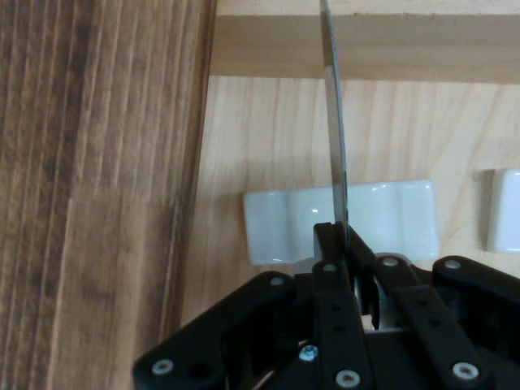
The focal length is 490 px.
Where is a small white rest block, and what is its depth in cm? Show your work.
Pixel: (504, 217)
Endpoints: (503, 169), (503, 252)
Size in pixels = 252 - 169 = 83 px
True size ≈ 4.2 cm
Distance = focal length * true size / size in pixels = 490 * 4.2 / 83 = 24.8 cm
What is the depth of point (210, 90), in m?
0.31
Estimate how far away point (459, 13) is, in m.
0.18
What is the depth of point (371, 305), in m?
0.15
